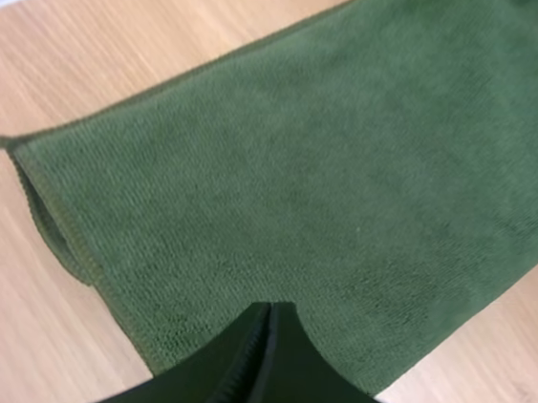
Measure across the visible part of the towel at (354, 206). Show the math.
True size ~ 19.4 cm
Edges: (283, 32), (418, 360)
Size in pixels = sqrt((418 - 283)**2 + (360 - 32)**2) = 355 px
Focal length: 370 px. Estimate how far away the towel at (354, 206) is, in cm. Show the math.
Distance from the camera = focal length * true size / size in pixels = 370 * 19.4 / 355 = 20.2 cm
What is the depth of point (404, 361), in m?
0.184
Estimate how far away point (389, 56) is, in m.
0.219
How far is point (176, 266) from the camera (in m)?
0.174
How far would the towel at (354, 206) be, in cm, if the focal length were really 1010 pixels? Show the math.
Distance from the camera = focal length * true size / size in pixels = 1010 * 19.4 / 355 = 55.2 cm
